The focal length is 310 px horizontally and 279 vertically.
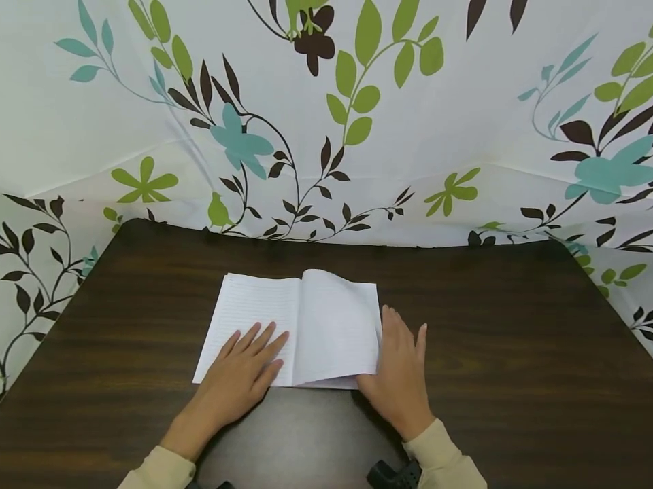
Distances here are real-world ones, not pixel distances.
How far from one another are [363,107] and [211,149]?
0.850ft

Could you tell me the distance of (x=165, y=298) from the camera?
0.55 metres

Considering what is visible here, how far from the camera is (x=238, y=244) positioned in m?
0.68

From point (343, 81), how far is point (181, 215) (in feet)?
1.49

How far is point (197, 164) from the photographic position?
0.55 meters

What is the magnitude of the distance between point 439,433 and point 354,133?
41.9 cm

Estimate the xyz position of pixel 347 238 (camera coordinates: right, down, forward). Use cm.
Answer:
(4.3, -1.4, 65.2)

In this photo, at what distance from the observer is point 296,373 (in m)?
0.46

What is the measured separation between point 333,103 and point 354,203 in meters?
0.19

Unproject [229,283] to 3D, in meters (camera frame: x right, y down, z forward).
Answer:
(-0.178, 0.079, 0.565)

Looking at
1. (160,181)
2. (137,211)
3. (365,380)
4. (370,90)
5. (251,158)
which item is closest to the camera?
(370,90)

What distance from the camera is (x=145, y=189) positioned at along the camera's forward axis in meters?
0.51

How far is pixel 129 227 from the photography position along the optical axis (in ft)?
2.17

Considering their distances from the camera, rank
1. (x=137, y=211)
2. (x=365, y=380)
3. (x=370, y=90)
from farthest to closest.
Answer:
(x=137, y=211)
(x=365, y=380)
(x=370, y=90)

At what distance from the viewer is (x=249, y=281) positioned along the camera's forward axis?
57.1 centimetres

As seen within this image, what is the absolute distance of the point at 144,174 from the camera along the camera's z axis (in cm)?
49.1

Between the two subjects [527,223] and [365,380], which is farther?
[527,223]

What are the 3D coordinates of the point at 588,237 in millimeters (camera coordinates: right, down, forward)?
(501, -15, 606)

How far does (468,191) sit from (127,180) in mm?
567

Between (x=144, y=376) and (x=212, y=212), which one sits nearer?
(x=144, y=376)

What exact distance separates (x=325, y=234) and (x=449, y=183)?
0.24 metres

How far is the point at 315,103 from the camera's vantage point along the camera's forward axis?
365 mm
